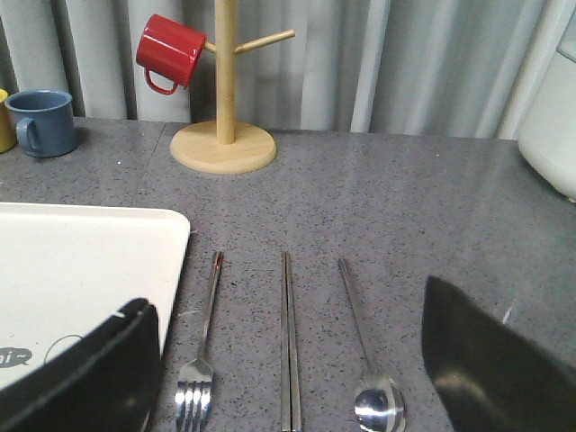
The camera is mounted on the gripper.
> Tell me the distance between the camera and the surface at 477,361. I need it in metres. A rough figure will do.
About 0.09m
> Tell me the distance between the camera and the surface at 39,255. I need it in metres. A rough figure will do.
About 0.42m
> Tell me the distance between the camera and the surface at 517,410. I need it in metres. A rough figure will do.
About 0.07m
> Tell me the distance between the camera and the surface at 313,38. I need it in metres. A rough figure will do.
About 0.64m
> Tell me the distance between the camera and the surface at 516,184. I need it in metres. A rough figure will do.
About 0.62m
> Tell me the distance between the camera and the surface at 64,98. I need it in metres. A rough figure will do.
About 0.58m
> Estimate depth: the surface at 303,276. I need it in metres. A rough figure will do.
About 0.43m
